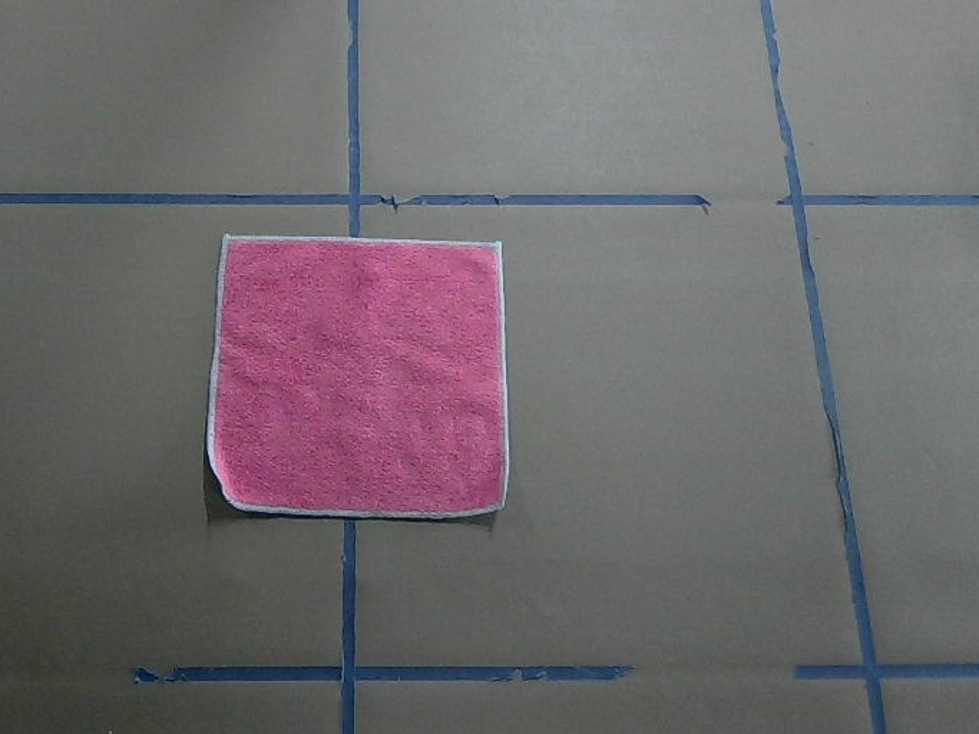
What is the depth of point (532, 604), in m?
0.776
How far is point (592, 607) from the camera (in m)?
0.773
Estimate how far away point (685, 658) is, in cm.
76.1
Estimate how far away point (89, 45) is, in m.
0.951
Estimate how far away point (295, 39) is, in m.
0.959
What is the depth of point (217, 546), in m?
0.789
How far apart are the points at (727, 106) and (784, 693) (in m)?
0.513
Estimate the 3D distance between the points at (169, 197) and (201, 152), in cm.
5.2
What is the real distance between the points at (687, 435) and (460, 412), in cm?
18.7
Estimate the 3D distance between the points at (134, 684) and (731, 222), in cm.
63.2
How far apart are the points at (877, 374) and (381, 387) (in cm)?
41.8
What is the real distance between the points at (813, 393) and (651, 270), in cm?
16.7
